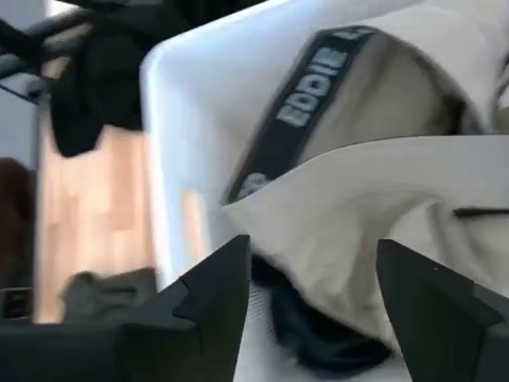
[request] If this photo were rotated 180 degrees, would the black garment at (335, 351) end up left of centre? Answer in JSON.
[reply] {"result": "yes"}
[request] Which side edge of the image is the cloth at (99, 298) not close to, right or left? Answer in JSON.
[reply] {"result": "right"}
